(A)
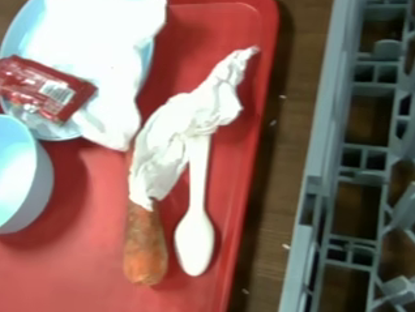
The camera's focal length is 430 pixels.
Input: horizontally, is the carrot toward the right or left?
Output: left
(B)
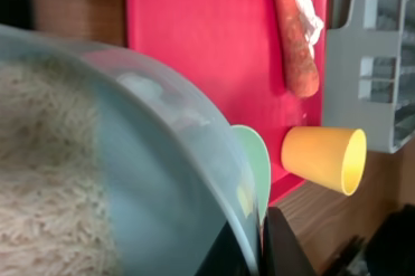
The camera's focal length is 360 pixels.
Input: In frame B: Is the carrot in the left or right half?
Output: right
